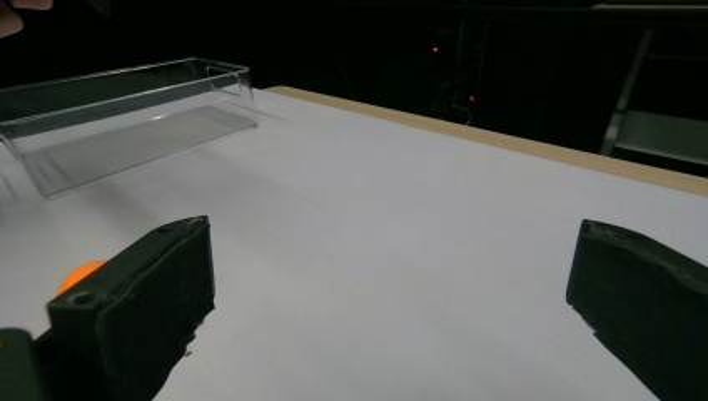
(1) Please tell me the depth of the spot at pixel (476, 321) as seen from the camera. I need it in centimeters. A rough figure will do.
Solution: 21cm
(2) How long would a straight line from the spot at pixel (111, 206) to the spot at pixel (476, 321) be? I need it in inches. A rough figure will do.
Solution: 13in
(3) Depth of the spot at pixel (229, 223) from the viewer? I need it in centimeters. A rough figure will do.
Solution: 31cm
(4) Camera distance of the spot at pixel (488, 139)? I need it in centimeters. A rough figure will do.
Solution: 48cm
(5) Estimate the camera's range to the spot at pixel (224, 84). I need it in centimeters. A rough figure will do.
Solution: 45cm
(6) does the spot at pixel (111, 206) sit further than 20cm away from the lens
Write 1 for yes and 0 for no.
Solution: 1
